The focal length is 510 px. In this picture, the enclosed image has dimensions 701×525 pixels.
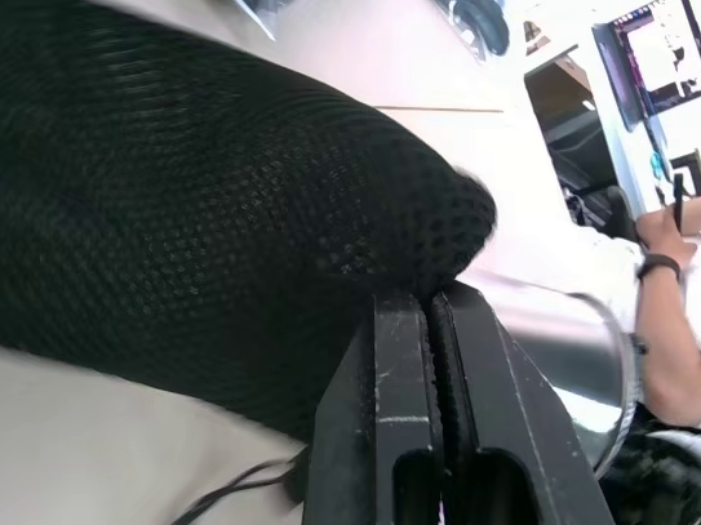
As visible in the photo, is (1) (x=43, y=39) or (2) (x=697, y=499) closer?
(1) (x=43, y=39)

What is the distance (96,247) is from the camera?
4.36 inches

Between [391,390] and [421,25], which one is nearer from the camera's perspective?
[391,390]

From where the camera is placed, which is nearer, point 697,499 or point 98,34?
point 98,34

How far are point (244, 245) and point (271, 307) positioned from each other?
15mm

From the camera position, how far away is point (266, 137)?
0.111 m

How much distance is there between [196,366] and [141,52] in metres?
0.073

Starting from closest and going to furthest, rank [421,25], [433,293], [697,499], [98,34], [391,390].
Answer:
[391,390]
[433,293]
[98,34]
[697,499]
[421,25]

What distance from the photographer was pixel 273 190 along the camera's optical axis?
0.105 metres

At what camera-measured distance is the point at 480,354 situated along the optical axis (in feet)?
0.227

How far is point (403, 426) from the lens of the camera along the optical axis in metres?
0.061

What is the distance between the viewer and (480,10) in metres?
0.529

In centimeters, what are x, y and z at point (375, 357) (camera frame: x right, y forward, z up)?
(0.3, 7.0, -1.3)

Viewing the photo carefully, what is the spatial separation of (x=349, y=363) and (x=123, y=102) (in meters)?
0.082

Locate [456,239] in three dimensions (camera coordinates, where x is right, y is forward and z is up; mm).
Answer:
(20, 94, 4)

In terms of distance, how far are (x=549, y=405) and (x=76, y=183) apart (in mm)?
100

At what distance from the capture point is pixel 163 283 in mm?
110

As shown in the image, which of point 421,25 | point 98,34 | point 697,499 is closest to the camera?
point 98,34

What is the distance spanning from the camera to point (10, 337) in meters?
0.112

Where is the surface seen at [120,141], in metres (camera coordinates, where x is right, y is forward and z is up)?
(-0.050, 0.112, 0.027)

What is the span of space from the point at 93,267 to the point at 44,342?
0.067 feet

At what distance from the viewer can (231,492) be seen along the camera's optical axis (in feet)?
0.654

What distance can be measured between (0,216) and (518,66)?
0.596m
